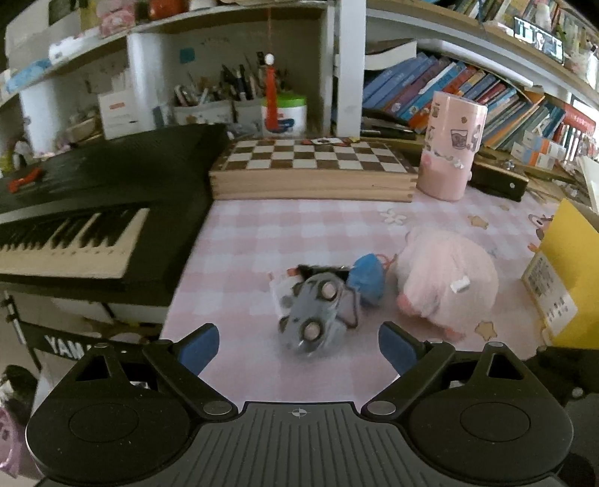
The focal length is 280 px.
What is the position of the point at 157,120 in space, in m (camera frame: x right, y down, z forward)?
(-0.324, -0.311, 0.516)

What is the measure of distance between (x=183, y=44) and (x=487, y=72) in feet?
2.497

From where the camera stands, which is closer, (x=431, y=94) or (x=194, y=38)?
(x=431, y=94)

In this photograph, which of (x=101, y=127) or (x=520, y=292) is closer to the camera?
(x=520, y=292)

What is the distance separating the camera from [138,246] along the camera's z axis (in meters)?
0.280

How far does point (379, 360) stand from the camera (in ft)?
0.670

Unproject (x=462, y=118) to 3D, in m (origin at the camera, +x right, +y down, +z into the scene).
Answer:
(0.227, -0.196, 0.308)

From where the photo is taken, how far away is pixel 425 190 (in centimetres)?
40.6

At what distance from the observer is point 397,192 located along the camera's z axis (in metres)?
0.371

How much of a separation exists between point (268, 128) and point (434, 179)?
0.994 feet

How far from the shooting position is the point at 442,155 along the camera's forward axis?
35.5 cm

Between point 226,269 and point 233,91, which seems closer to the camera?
point 226,269

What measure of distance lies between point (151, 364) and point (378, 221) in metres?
0.315

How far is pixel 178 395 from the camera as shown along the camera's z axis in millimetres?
64

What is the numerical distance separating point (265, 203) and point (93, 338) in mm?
653

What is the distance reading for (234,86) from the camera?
0.536 meters

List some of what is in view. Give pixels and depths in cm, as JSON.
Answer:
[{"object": "pink plush", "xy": [447, 277], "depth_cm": 16.5}, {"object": "grey toy", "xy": [318, 318], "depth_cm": 18.4}]

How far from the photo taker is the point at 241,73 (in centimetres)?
50.3
